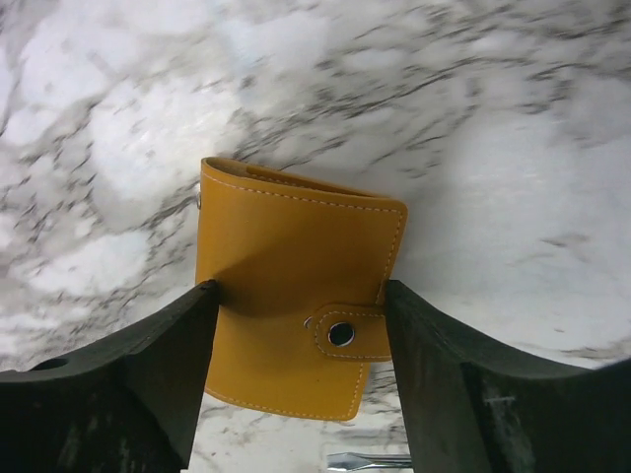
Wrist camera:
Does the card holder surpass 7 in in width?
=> no
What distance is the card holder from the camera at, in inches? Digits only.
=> 5.3
